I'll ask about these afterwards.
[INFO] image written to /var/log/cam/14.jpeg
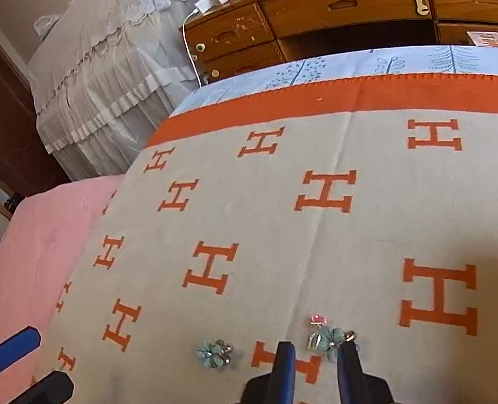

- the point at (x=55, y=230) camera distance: 90cm.
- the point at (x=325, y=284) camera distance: 19cm.
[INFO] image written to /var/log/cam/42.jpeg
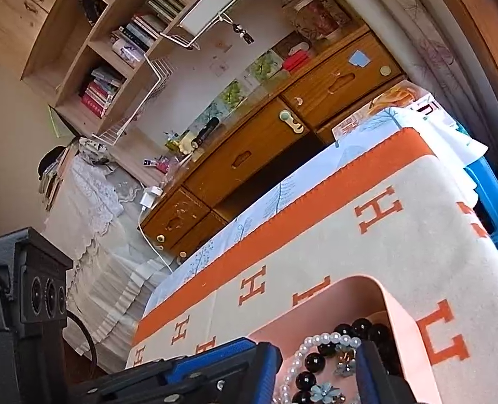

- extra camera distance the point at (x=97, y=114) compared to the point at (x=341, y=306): 130cm.
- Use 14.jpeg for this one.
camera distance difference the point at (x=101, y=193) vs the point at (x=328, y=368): 69cm.
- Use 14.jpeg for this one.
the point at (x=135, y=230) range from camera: 35cm.
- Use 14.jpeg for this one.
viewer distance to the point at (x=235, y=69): 112cm.
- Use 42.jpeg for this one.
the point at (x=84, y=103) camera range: 147cm.
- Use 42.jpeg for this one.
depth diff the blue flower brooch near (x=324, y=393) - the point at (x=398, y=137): -17cm.
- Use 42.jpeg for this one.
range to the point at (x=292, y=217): 41cm.
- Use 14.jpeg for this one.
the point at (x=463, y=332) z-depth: 13cm.
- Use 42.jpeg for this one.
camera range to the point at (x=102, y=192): 144cm.
